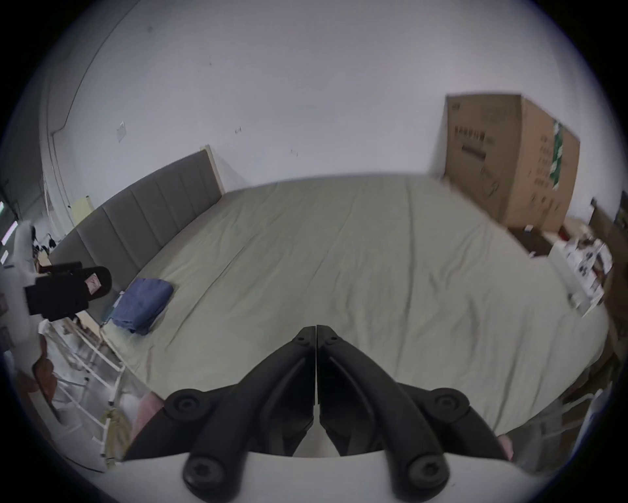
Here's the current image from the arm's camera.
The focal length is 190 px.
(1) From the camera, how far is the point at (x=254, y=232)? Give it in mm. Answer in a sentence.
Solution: I'd say 647 millimetres.
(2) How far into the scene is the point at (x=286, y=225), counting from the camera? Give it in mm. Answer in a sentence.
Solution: The point at (x=286, y=225) sits about 644 millimetres away.
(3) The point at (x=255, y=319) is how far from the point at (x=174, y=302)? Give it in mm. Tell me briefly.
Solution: ~284 millimetres
